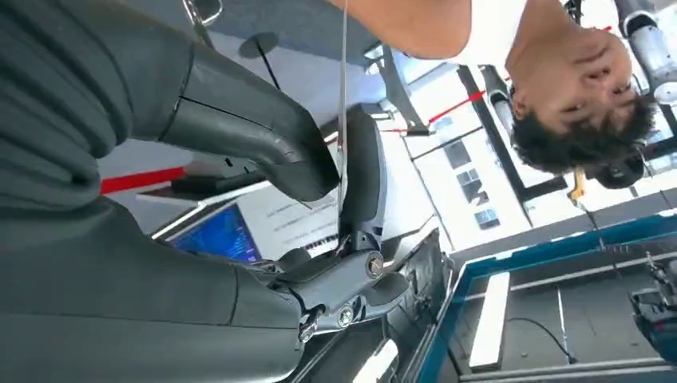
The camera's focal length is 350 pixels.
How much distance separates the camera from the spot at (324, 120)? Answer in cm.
Somewhere near 563.7 centimeters.
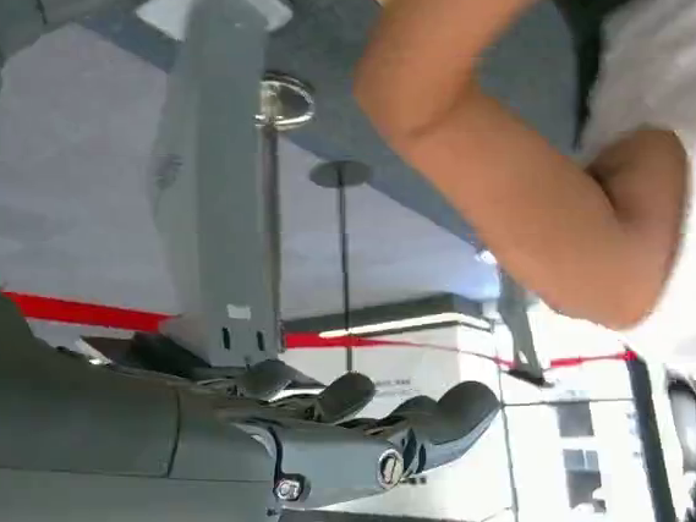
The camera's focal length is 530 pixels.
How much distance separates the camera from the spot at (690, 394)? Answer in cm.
Somewhere near 156.2 centimeters.
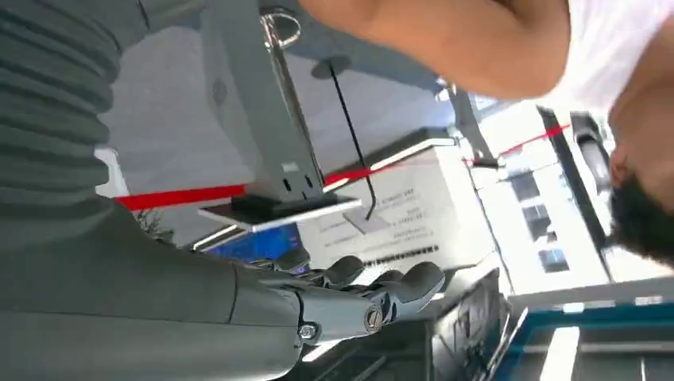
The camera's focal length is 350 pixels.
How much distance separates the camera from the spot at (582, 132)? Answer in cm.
Somewhere near 154.2 centimeters.
